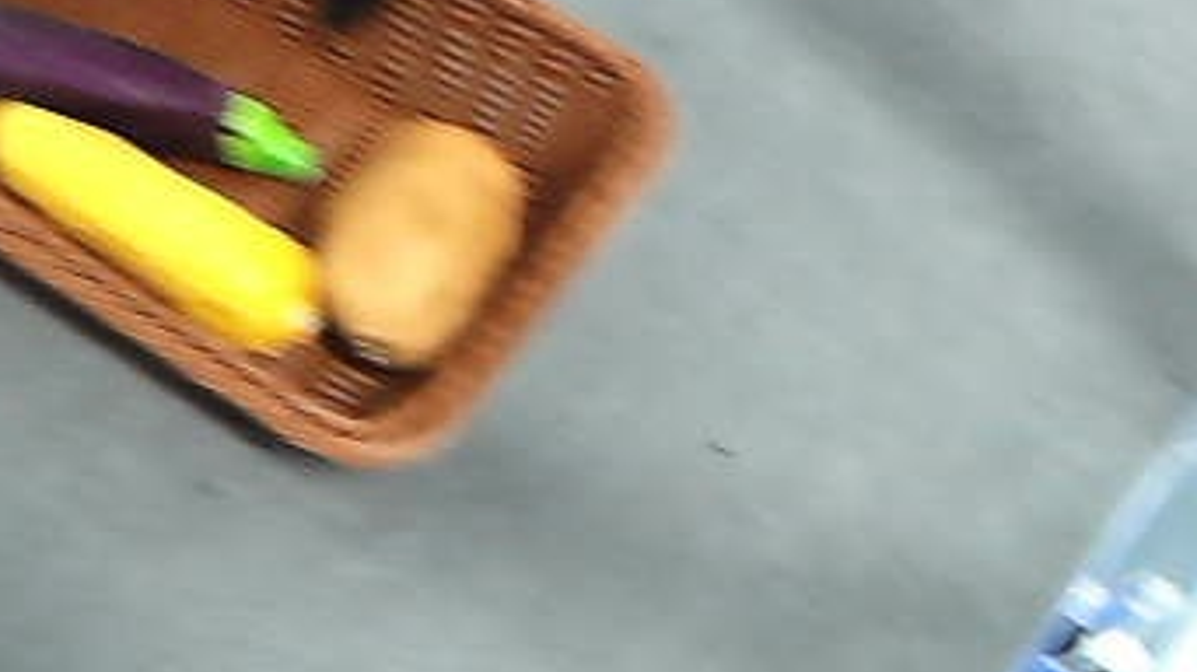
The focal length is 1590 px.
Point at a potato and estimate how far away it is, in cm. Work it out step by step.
Location: (428, 218)
Edges: (340, 331), (494, 149)
Apparent size = sqrt((494 - 340)^2 + (331 - 149)^2) = 238 px
Physical size: about 8.6 cm
Distance from the camera = focal length * physical size / apparent size = 1590 * 8.6 / 238 = 57.5 cm
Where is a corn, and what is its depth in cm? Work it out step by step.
Location: (243, 278)
Edges: (121, 265), (178, 172)
Apparent size = sqrt((178 - 121)^2 + (265 - 172)^2) = 109 px
Physical size: about 3.7 cm
Distance from the camera = focal length * physical size / apparent size = 1590 * 3.7 / 109 = 54.0 cm
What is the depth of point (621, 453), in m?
0.57
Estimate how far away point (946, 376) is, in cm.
59.3
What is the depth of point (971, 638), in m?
0.55
